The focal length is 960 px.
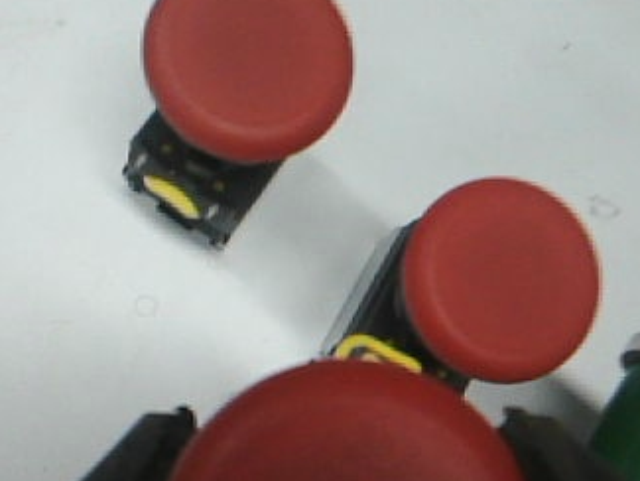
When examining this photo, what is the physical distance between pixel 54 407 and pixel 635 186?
16.7 cm

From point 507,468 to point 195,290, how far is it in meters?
0.146

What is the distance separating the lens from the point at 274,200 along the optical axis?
0.250 meters

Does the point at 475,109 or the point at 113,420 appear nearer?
the point at 113,420

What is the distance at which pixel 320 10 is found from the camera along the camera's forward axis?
18.0 centimetres

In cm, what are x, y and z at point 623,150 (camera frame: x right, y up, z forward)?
(8.6, 2.5, 27.3)

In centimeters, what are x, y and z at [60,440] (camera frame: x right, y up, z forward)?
(-6.1, -4.7, 22.7)

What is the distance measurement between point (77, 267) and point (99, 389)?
0.098 ft

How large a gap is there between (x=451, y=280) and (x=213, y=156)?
54 millimetres

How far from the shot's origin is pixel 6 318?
0.754 feet

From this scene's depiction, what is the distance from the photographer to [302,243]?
0.817ft

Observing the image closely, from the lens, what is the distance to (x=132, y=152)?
0.205 metres

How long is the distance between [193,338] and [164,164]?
0.052m

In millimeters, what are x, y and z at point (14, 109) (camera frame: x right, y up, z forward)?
(-75, 32, 240)

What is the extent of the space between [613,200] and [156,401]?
0.137 meters

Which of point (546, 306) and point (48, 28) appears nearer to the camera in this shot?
point (546, 306)

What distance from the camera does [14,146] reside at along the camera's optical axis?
0.238m

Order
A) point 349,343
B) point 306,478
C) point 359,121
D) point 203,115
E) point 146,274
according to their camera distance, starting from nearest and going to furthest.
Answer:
point 306,478 < point 203,115 < point 349,343 < point 146,274 < point 359,121

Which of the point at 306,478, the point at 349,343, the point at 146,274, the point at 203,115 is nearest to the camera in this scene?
the point at 306,478

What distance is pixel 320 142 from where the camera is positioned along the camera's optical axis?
0.256m

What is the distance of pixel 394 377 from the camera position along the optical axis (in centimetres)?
10.7

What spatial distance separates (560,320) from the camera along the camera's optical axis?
0.177 m

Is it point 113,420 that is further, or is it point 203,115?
point 113,420
